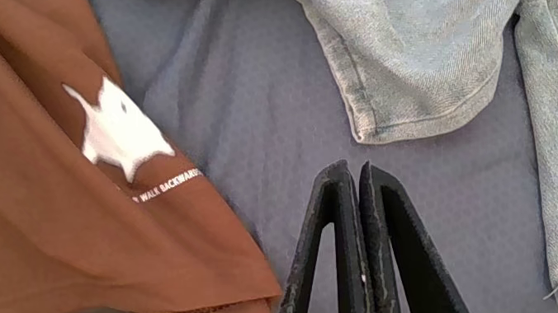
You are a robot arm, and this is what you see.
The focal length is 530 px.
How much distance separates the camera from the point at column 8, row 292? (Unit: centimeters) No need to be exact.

Depth: 34 cm.

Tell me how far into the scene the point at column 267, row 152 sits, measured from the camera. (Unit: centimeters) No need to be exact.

Somewhere near 36 cm.

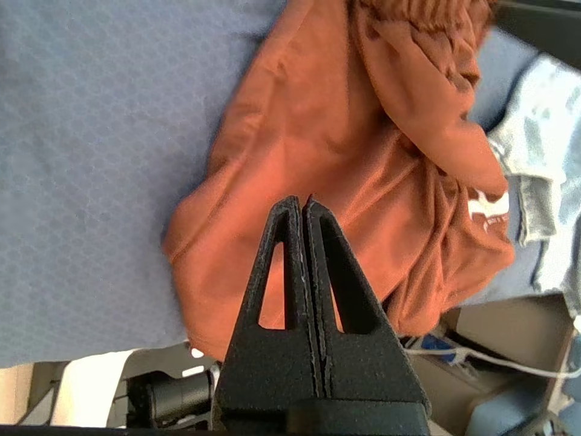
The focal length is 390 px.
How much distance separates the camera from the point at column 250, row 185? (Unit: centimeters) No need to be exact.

Depth: 25 cm.

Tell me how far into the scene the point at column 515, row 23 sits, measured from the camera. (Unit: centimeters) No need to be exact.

Somewhere near 21 cm.

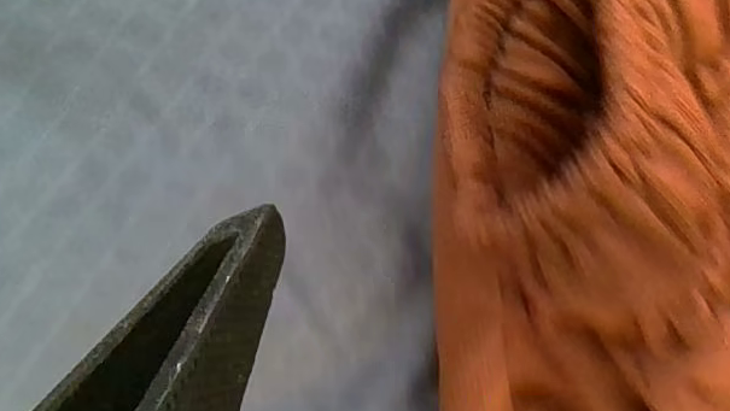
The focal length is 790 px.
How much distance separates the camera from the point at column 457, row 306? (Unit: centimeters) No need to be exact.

Depth: 16 cm.

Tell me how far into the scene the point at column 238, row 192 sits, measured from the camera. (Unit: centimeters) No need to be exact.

Somewhere near 16 cm.

